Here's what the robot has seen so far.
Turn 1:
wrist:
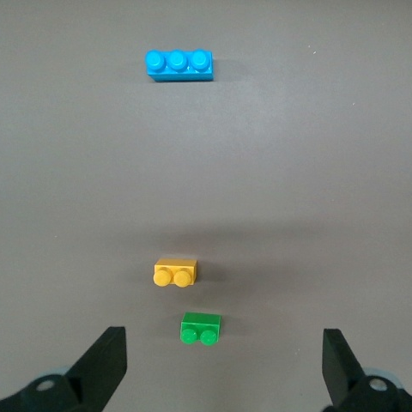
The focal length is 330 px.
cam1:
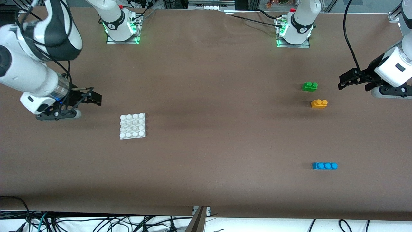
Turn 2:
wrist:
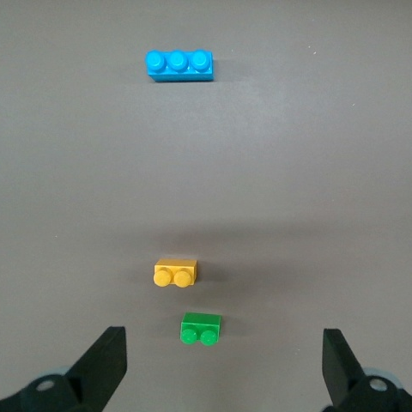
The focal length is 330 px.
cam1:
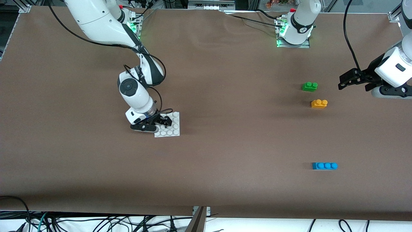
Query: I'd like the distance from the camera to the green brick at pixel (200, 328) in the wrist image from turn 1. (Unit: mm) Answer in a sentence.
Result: The green brick at pixel (200, 328) in the wrist image from turn 1 lies at roughly 537 millimeters from the camera.
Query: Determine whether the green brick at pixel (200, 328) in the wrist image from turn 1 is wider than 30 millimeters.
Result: yep
